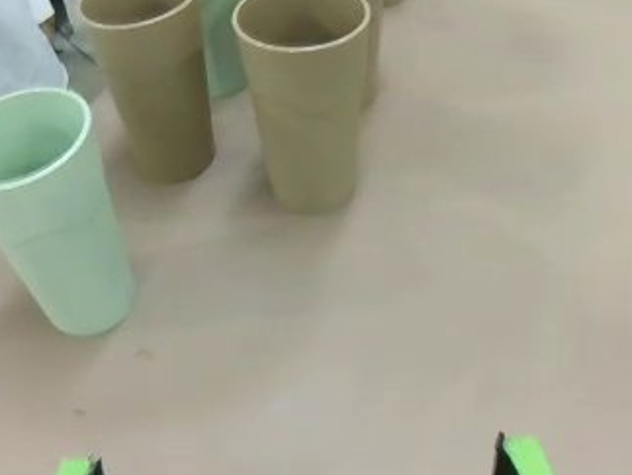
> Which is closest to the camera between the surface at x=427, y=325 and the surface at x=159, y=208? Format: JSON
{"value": "surface at x=427, y=325"}
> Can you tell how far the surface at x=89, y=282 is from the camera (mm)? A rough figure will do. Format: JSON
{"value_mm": 432}
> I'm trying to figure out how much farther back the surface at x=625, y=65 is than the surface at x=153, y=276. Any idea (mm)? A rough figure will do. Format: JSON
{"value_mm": 161}
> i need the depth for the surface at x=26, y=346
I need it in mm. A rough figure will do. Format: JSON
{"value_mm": 464}
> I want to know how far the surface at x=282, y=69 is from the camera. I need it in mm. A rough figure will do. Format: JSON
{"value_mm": 426}
